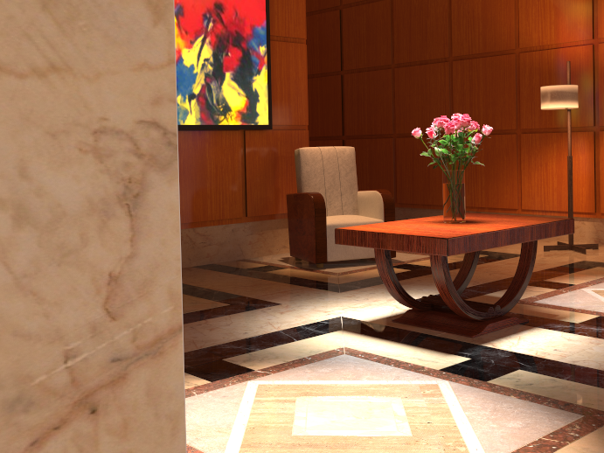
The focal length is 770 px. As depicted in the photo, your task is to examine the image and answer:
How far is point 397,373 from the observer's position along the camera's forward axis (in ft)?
11.0

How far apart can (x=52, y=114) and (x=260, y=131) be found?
20.7ft

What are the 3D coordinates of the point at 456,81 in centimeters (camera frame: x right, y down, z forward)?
(165, -155, 826)

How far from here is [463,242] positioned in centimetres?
368

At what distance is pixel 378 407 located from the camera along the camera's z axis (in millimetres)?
2933

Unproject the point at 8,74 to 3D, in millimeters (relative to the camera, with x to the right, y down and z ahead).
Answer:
(-202, -104, 518)

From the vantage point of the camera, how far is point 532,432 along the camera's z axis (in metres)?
2.68

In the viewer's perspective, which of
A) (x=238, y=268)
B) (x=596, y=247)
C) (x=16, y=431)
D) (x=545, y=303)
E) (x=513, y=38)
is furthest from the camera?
(x=513, y=38)

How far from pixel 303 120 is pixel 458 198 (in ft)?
10.3

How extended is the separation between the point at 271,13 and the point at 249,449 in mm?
4983

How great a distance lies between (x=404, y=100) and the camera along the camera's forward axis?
879 cm

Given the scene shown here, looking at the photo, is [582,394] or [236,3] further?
[236,3]

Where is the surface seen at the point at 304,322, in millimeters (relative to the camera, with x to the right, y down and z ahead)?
(13, 526, 4343)

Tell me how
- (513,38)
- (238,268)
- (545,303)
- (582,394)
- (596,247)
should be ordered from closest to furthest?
1. (582,394)
2. (545,303)
3. (238,268)
4. (596,247)
5. (513,38)

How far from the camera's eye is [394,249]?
12.6 ft

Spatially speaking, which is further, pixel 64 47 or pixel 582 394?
pixel 582 394

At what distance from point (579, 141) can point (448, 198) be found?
365cm

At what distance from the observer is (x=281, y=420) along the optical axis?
2.81 metres

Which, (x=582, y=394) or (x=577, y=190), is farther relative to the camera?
(x=577, y=190)

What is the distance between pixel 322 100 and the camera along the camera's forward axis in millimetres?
9733

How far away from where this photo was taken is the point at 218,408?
9.65ft

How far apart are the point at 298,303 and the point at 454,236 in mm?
1455

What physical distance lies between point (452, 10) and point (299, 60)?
2142 millimetres
